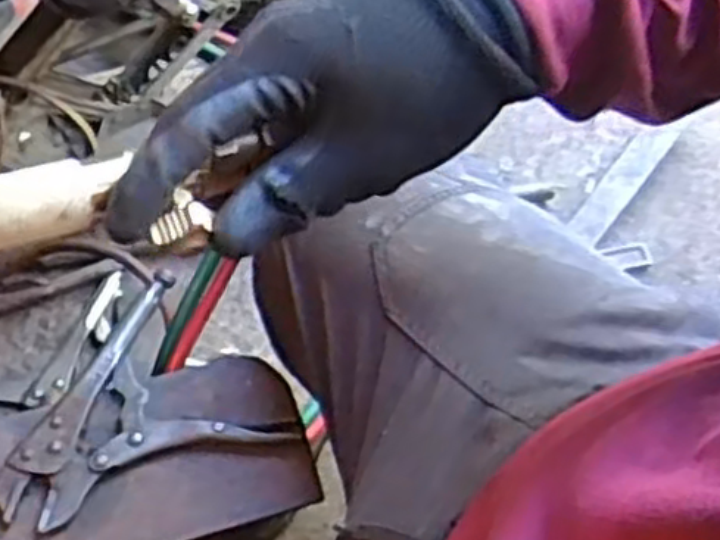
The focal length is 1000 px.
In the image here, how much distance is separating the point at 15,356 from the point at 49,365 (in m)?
0.044

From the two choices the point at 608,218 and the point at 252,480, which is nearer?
the point at 252,480

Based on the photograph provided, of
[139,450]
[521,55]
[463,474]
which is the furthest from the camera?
[139,450]

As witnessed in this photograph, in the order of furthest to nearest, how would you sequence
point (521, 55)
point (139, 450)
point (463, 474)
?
point (139, 450)
point (463, 474)
point (521, 55)

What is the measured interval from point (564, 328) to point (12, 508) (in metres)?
0.392

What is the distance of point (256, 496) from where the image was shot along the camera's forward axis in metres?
0.712

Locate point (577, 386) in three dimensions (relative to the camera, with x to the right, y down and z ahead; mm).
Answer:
(130, 70, 610)

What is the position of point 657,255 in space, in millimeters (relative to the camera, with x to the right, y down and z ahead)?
(339, -17, 1174)

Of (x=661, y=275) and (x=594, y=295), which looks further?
(x=661, y=275)

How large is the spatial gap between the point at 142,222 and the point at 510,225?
35.3 centimetres

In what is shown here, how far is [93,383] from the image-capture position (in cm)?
71.6

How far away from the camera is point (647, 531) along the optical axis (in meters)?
0.389

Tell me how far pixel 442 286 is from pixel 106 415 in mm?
265

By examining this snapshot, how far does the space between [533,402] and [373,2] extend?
0.305m

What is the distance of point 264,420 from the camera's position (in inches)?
28.55

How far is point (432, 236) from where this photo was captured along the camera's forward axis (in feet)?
2.181

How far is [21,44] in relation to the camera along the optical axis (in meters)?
0.875

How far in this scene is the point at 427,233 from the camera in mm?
665

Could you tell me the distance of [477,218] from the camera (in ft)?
2.211

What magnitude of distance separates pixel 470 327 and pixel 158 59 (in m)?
0.571

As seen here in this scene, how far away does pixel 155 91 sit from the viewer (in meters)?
1.032

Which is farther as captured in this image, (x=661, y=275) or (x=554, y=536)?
(x=661, y=275)

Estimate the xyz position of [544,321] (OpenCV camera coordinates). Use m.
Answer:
(0.114, 0.032, 0.635)
